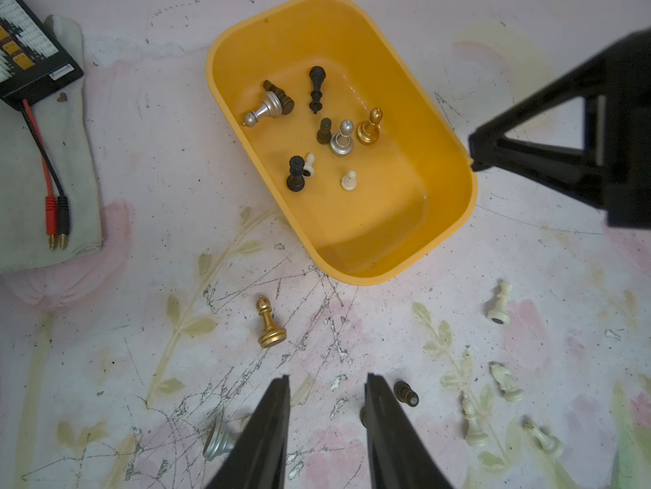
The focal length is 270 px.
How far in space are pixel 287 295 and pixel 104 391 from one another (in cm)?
16.6

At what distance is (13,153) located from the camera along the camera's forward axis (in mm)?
244

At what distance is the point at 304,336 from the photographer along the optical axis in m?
0.257

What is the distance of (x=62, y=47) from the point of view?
0.840 feet

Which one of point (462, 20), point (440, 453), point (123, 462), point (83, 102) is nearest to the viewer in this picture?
point (123, 462)

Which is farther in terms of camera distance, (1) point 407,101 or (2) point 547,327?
(2) point 547,327

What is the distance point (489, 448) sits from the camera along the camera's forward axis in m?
0.256

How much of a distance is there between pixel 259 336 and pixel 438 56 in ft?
1.221

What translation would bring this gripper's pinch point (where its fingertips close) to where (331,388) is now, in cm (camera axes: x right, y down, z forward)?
(0.4, 7.4, 15.4)

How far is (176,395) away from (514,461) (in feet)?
1.014

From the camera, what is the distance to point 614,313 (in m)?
0.296

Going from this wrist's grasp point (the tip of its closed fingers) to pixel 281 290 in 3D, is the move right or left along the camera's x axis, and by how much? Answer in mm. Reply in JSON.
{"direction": "left", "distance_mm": 43}

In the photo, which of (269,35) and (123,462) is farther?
(269,35)

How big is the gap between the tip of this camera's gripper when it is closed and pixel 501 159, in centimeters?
15.5

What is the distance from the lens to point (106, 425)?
0.227m

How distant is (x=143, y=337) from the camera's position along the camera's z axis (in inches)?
9.53

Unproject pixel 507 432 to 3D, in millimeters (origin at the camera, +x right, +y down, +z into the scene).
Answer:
(172, 166, 260)

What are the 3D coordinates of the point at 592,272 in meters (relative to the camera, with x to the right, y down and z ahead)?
(0.297, 0.028, 0.303)

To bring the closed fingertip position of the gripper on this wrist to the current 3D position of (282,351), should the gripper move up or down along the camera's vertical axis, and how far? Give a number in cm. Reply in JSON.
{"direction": "down", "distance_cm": 4.2}

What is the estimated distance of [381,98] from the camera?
289mm

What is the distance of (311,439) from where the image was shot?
24.1cm

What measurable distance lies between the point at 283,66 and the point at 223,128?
9.2 cm

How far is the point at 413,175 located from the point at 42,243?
0.352 meters

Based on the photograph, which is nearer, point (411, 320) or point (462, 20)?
point (411, 320)

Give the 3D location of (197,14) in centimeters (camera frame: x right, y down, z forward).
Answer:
(-14.8, -24.7, 31.0)

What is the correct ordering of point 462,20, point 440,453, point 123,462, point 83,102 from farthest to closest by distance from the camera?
point 462,20, point 83,102, point 440,453, point 123,462

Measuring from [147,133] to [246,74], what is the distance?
0.115 metres
